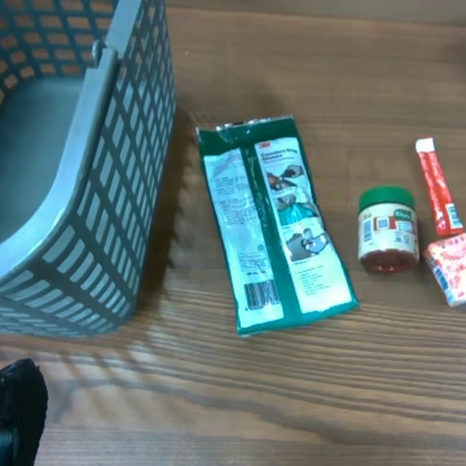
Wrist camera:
Looking at the teal packet, how wide is it?
Answer: around 12.3 cm
What's the length of the vector from the teal packet at column 286, row 269 to the barcode at column 260, row 291?
Answer: around 4.0 cm
